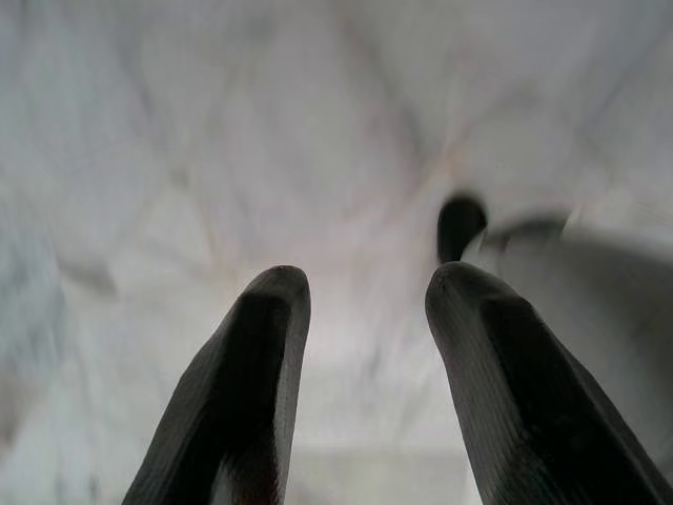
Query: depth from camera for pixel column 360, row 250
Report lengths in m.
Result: 0.652
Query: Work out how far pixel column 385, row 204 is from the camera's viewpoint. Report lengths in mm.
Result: 638
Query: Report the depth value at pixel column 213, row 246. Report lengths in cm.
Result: 69.6
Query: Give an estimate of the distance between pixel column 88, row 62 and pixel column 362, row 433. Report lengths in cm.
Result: 81.2
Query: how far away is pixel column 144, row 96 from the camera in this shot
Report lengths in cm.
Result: 71.3
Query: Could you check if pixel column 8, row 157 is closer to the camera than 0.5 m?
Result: no
